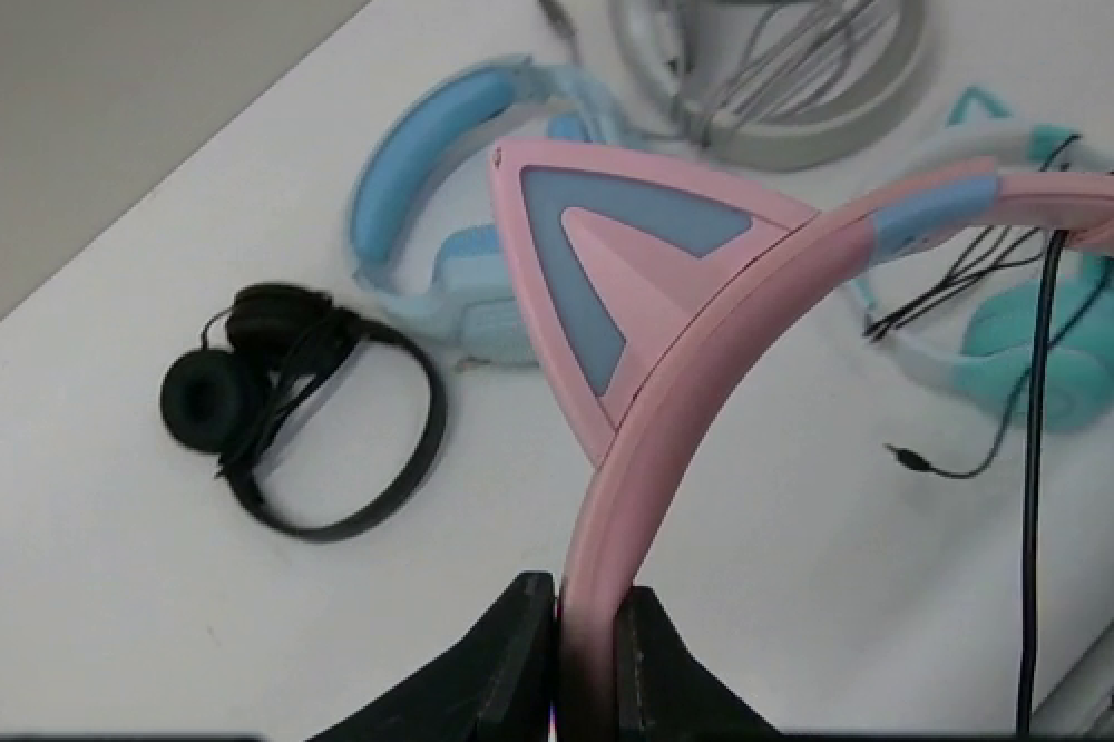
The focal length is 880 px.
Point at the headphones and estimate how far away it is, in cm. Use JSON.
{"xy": [226, 402], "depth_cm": 53.7}
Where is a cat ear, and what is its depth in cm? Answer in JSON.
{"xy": [622, 241], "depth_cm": 13.7}
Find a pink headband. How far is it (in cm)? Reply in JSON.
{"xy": [696, 319], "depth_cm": 13.5}
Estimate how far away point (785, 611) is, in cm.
49.1
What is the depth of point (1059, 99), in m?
0.566
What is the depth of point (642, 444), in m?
0.131
